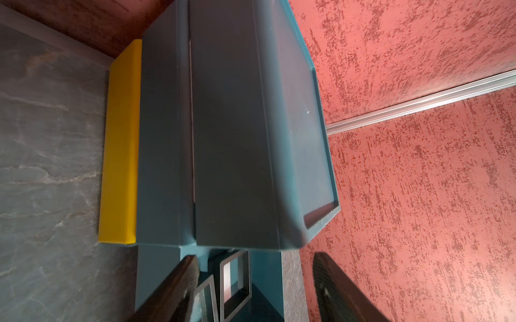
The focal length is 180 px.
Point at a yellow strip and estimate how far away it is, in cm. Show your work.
Location: (117, 222)
Edge pixels: (116, 243), (123, 51)
Span in pixels = √((123 - 116)² + (243 - 51)²) = 192 px
Real span ≈ 19.8 cm
Depth = focal length · real span / span in pixels = 180 · 19.8 / 192 = 18.6 cm
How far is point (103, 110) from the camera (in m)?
0.224
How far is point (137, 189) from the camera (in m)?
0.169
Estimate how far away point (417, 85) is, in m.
0.494
